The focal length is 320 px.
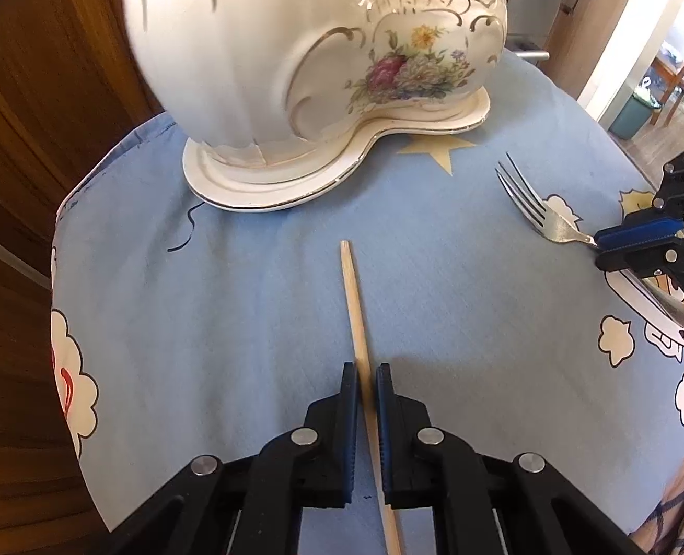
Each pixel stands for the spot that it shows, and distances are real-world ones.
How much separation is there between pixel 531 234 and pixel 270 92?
0.143 m

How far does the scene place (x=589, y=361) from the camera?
12.0cm

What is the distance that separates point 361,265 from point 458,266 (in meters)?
0.045

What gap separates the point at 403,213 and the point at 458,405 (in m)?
0.093

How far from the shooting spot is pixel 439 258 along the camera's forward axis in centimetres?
14.4

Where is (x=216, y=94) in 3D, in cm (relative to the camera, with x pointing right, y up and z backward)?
(-4.0, 5.8, -8.3)

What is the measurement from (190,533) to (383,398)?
70 mm

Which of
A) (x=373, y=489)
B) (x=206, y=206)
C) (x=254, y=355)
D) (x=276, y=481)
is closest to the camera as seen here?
(x=276, y=481)

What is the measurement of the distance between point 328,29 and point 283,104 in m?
0.029

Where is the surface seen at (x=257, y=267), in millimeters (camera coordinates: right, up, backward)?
(-38, 5, -141)

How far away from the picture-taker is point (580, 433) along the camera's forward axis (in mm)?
107

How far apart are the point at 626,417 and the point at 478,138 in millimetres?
188

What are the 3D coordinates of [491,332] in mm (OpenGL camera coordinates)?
(65, -24, -129)

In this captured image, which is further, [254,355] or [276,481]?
[254,355]

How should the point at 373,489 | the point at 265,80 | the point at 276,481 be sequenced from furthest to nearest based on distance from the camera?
1. the point at 373,489
2. the point at 265,80
3. the point at 276,481

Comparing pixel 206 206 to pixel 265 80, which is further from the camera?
pixel 206 206

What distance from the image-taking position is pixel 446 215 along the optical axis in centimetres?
15.4

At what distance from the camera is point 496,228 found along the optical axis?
5.96 inches

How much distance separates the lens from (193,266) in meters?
0.140

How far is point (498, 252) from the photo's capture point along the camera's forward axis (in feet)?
0.477

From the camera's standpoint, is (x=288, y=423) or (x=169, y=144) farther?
(x=169, y=144)

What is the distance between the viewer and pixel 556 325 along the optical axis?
129mm

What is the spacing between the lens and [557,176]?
0.168 metres
